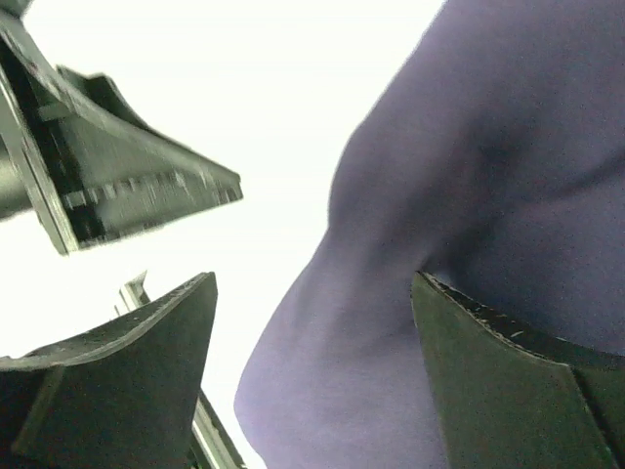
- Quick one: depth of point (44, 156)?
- Roughly 16.5 cm.
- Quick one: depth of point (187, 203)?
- Roughly 19.1 cm.
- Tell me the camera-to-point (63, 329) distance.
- Roughly 57.4 cm.
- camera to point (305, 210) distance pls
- Roughly 32.3 cm.
